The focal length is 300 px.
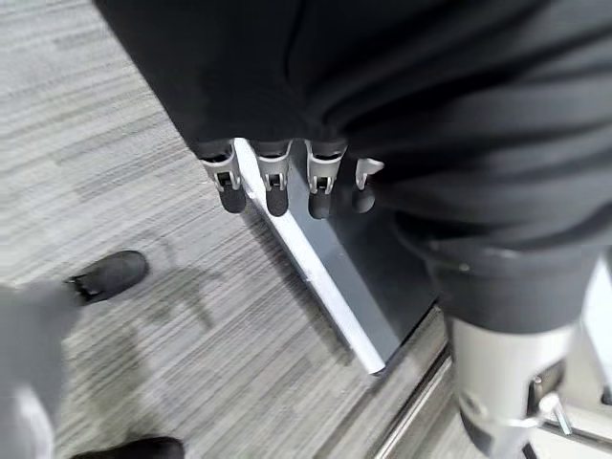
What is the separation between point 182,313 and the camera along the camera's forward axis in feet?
1.811

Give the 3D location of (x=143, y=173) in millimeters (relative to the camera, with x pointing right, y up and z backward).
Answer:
(-304, 133, -537)

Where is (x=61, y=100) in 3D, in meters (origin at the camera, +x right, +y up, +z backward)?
(-0.415, 0.243, -0.489)

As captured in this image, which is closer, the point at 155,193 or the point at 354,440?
the point at 155,193

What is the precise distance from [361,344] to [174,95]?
55.1cm

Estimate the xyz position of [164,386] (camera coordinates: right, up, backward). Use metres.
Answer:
(-0.263, -0.247, -0.530)

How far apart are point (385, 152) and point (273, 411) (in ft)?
2.203

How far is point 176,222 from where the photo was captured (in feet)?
1.825

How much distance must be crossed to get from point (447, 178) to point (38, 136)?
2.114 feet

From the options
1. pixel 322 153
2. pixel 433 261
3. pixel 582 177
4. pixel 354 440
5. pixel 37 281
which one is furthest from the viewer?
pixel 354 440

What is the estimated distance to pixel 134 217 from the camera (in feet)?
1.725

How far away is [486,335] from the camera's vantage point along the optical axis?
2.56 inches

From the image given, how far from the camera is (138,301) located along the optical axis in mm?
520

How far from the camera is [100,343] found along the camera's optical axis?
49.2 cm

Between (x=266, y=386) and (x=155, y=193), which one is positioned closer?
(x=155, y=193)

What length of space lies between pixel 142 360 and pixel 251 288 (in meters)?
0.225

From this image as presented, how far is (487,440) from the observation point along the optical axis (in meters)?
0.085

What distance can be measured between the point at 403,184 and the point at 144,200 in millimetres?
574

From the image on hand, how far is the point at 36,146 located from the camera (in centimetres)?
47.0

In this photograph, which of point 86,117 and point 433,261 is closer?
point 433,261

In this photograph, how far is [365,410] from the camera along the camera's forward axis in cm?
73.2

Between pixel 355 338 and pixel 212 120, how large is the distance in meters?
0.527

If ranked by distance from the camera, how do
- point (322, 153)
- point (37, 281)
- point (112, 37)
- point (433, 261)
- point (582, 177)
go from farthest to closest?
1. point (112, 37)
2. point (37, 281)
3. point (322, 153)
4. point (433, 261)
5. point (582, 177)
